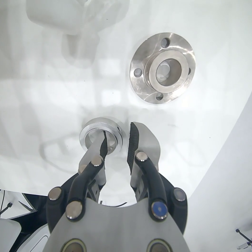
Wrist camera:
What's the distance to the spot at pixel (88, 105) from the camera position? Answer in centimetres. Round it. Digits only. 13
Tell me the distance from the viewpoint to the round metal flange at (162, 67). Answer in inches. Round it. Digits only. 4
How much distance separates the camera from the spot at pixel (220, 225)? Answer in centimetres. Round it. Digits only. 153
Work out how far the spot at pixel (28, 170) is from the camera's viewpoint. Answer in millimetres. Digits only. 182
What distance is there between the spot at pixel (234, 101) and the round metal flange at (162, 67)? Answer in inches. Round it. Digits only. 4
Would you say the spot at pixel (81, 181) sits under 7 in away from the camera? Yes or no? Yes
